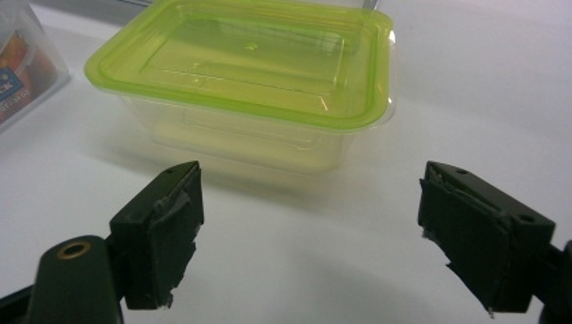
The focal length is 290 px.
[request] Could you figure out which of the surface at (x=26, y=192) and the surface at (x=549, y=290) is farther away?
[reply] the surface at (x=26, y=192)
[request] camera to the surface at (x=301, y=115) distance pls
[reply] ~12.8 cm
[request] depth from camera for the surface at (x=544, y=293)
[reply] ~6.3 cm
[request] The surface at (x=414, y=54) is how far from the camera?
[reply] ~24.8 cm
